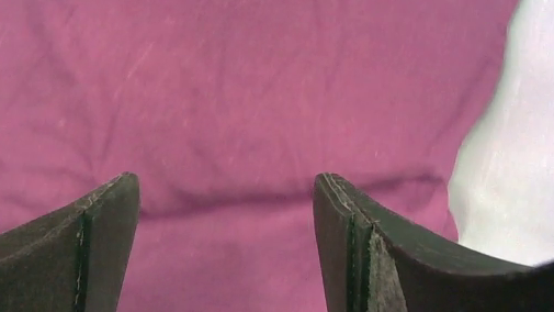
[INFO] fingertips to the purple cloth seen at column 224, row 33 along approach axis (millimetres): 167
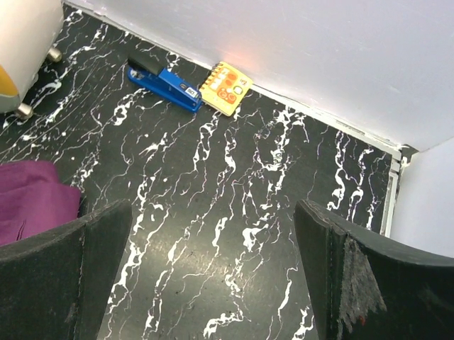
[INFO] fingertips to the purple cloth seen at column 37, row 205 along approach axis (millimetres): 116
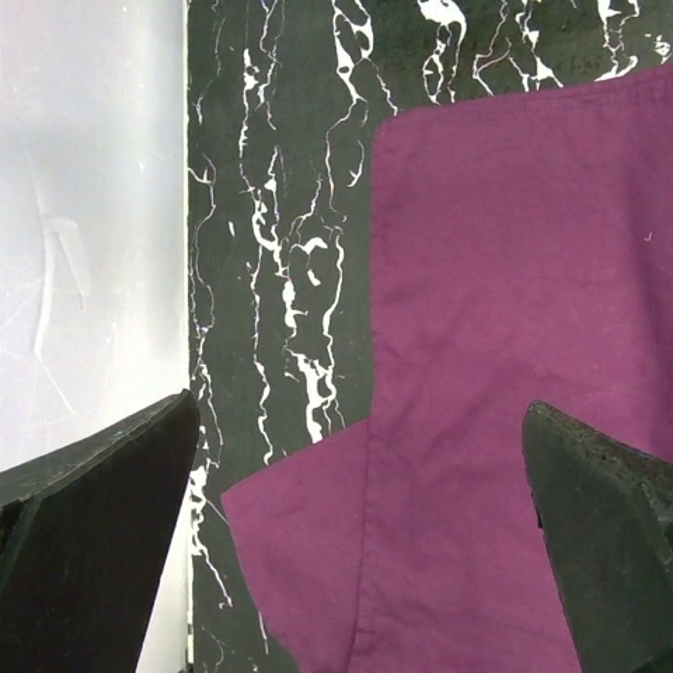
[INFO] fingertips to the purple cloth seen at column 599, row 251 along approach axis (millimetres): 132
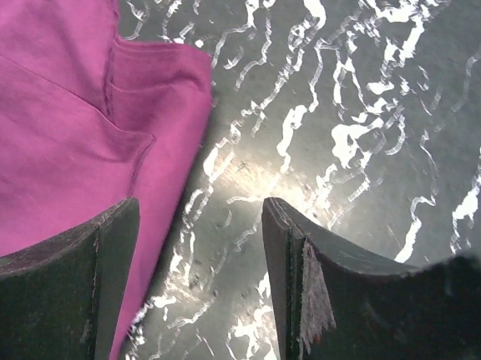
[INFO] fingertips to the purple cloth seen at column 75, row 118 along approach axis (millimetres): 122
